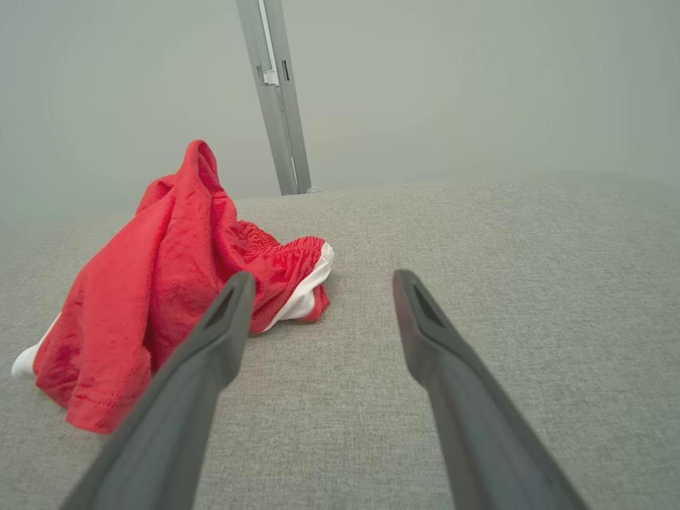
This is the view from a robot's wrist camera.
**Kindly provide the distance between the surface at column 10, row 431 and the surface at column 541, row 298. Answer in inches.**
Approximately 14.3 in.

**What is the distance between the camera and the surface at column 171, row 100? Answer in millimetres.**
Approximately 644 mm.

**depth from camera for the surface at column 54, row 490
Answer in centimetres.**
Approximately 16.6 cm.

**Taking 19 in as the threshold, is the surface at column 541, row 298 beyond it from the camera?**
No.

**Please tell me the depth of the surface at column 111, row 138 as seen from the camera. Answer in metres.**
Approximately 0.691 m.

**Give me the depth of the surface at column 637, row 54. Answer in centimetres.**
Approximately 57.4 cm.

